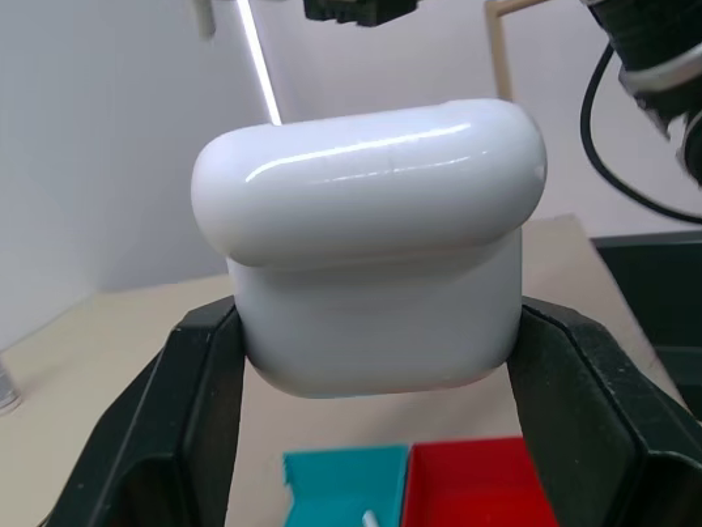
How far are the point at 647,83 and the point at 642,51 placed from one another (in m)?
0.015

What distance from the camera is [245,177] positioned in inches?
2.74

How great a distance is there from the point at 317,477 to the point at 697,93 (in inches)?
10.37

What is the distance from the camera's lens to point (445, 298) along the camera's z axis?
0.274 ft

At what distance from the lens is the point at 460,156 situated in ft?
0.229

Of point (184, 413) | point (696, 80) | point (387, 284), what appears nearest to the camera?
point (184, 413)

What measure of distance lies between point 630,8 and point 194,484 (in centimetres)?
26.8

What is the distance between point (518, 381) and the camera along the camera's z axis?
0.091 meters

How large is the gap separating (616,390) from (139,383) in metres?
0.062

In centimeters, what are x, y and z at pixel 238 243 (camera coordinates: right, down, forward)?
(-1.6, -0.3, 7.1)

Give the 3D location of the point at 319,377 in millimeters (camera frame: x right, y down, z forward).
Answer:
(-6, 20, 88)

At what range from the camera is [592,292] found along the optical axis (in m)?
0.440

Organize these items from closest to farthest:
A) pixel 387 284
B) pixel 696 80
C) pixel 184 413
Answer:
pixel 184 413 → pixel 387 284 → pixel 696 80

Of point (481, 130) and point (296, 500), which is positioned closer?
point (481, 130)

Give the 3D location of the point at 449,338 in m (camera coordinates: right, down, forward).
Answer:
(0.016, 0.013, 0.087)

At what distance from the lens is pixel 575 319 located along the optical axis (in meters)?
0.079

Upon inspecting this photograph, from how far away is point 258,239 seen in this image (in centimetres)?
7.1

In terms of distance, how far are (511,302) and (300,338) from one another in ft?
0.117

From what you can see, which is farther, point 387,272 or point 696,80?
point 696,80

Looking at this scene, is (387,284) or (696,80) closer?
(387,284)

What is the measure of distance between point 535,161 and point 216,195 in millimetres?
44

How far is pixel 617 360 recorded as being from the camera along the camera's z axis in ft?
0.231

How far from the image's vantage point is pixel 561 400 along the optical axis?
0.076 meters
